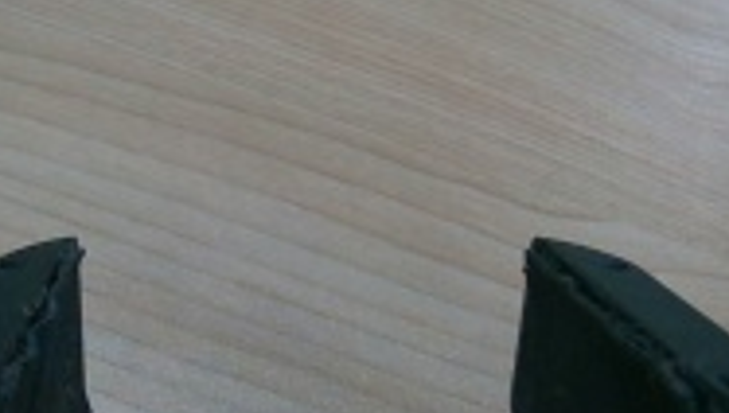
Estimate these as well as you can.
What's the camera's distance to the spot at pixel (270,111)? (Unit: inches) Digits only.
6.5

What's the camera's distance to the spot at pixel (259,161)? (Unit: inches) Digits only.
6.2

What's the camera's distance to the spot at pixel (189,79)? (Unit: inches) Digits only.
6.6

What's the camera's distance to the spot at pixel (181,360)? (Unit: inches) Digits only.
5.2

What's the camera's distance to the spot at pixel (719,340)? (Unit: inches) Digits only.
3.2

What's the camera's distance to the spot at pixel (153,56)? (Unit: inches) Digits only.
6.7

